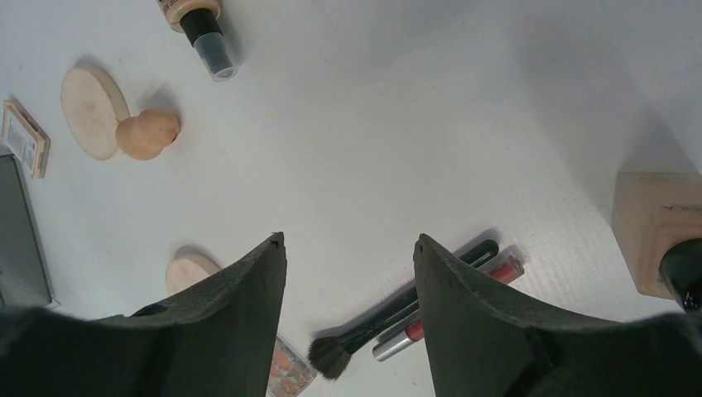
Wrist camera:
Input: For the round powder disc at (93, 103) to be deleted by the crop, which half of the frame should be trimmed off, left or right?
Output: left
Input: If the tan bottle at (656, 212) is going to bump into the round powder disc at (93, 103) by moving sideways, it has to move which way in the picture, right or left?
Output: left
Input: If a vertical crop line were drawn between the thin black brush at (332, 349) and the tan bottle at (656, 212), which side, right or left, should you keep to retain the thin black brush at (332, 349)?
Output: left
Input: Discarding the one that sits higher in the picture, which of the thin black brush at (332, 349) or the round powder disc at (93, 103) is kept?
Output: the thin black brush
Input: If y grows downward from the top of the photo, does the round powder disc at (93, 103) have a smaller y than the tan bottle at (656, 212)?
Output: yes
